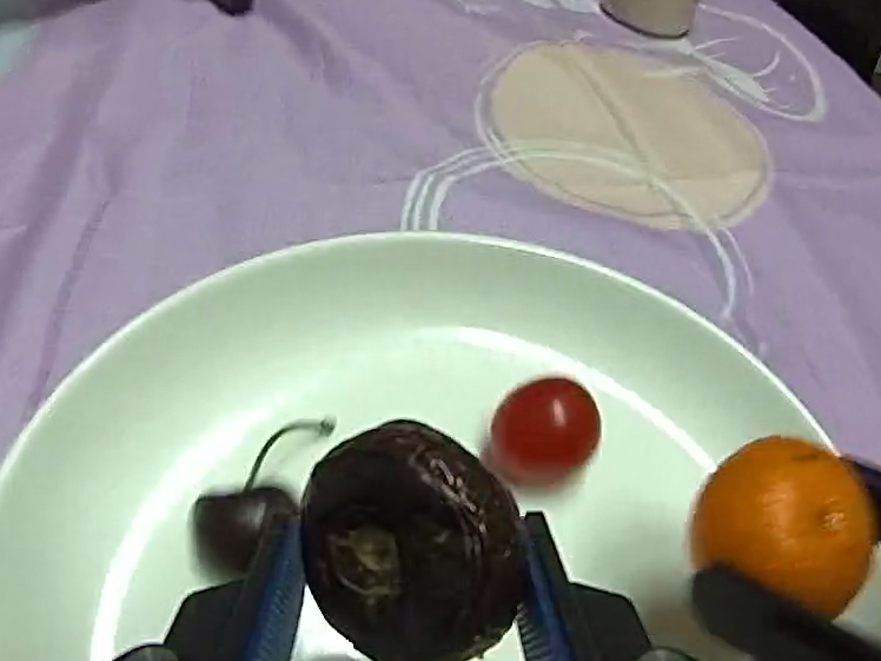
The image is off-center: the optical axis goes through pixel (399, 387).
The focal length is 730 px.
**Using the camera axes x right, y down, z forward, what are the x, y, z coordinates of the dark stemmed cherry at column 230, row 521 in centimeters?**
(-4.3, 4.3, 17.2)

